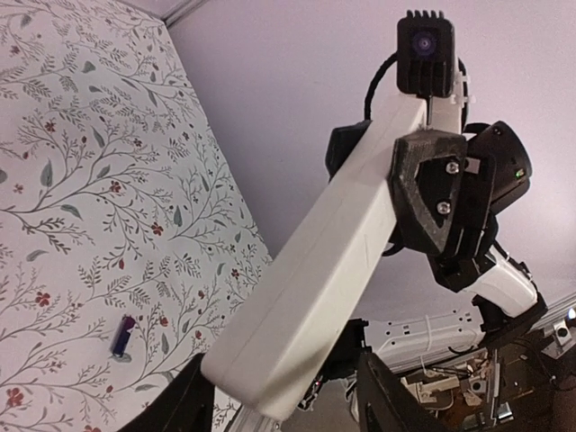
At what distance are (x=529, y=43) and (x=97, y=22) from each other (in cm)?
80.8

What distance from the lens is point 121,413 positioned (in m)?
0.211

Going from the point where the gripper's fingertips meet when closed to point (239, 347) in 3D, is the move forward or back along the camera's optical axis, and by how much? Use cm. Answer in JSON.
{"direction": "back", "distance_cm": 2.2}

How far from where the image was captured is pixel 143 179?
0.373m

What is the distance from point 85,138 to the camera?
11.87 inches

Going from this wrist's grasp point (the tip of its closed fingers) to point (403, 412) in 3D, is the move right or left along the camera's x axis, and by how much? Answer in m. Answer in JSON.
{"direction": "right", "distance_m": 0.028}

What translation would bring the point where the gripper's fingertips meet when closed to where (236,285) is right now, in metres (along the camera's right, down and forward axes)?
(-0.078, 0.064, 0.379)

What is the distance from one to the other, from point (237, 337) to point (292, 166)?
574 mm

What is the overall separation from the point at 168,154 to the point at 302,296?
424mm

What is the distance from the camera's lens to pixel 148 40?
1.619ft

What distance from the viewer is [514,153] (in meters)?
0.194

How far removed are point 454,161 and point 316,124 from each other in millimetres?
487

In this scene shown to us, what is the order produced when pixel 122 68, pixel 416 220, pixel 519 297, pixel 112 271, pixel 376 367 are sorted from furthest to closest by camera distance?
pixel 122 68, pixel 519 297, pixel 112 271, pixel 416 220, pixel 376 367

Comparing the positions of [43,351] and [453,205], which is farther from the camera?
[43,351]

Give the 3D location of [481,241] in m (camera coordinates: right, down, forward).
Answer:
(0.183, 0.028, 0.246)

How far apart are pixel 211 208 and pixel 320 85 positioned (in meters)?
0.324

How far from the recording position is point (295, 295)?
0.254ft

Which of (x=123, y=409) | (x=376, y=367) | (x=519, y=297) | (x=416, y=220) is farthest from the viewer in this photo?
(x=519, y=297)

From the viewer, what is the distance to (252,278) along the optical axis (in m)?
0.523

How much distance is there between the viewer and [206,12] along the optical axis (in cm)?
60.9

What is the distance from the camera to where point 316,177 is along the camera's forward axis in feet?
2.052

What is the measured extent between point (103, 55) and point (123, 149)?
0.168 metres

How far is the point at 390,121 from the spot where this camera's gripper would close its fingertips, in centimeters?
10.6

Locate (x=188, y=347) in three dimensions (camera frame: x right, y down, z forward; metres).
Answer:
(-0.115, 0.161, 0.328)

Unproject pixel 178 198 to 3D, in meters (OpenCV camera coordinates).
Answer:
(-0.155, -0.019, 0.426)

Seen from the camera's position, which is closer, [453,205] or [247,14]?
[453,205]

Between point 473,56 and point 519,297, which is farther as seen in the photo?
point 473,56
